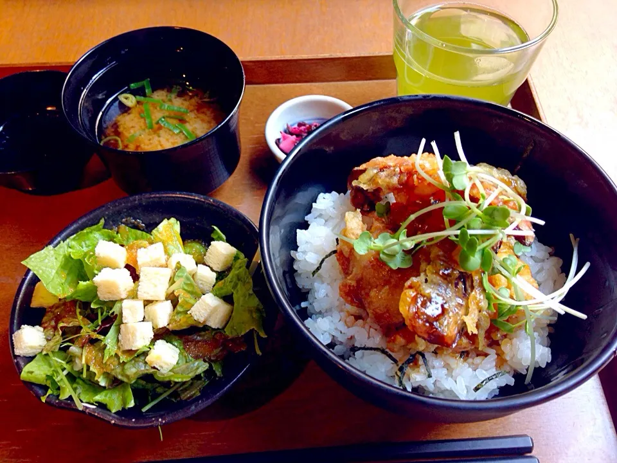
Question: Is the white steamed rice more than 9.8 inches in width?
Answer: no

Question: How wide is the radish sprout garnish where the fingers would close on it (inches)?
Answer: about 3 inches

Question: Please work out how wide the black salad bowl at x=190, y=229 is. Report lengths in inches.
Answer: about 5 inches

